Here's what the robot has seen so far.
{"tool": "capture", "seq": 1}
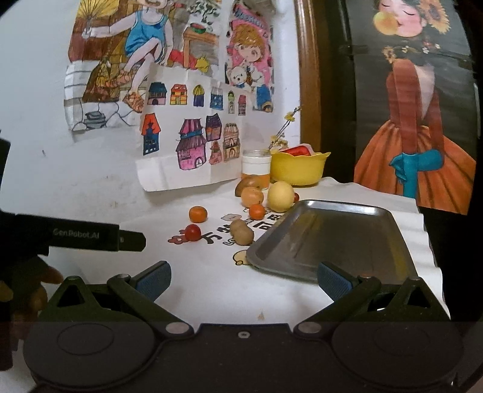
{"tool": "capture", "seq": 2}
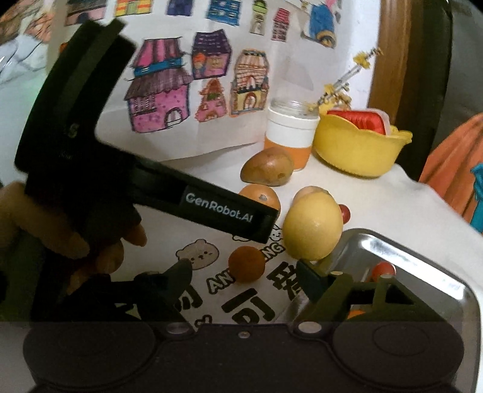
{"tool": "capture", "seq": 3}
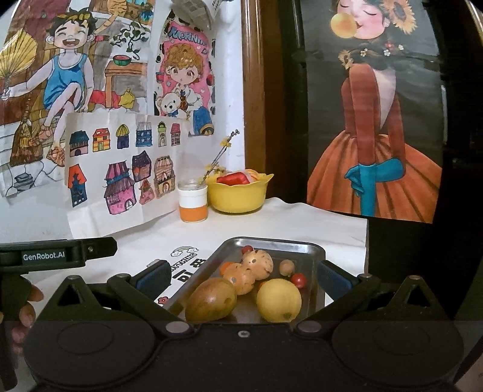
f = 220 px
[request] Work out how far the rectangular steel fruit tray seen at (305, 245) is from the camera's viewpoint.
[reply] Somewhere near 43.6 cm.
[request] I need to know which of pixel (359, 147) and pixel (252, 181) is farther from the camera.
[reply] That's pixel (359, 147).
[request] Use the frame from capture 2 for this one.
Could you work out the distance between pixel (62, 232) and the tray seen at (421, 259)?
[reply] Best guess: 31.2 cm.
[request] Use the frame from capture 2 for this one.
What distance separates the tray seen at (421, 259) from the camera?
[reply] Its depth is about 19.1 cm.
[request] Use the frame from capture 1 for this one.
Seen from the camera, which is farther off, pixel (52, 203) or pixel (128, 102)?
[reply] Farther: pixel (128, 102)
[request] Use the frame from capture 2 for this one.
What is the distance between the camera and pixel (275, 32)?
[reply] Its depth is about 26.9 cm.
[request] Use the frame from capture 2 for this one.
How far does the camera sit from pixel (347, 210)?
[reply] The depth is 25.2 cm.
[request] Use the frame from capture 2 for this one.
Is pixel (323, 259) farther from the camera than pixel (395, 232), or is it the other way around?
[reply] My answer is pixel (395, 232).
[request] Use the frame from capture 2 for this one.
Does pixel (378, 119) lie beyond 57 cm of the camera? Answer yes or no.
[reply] no
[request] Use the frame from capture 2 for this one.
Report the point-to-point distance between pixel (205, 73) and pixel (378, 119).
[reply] ~27.5 cm
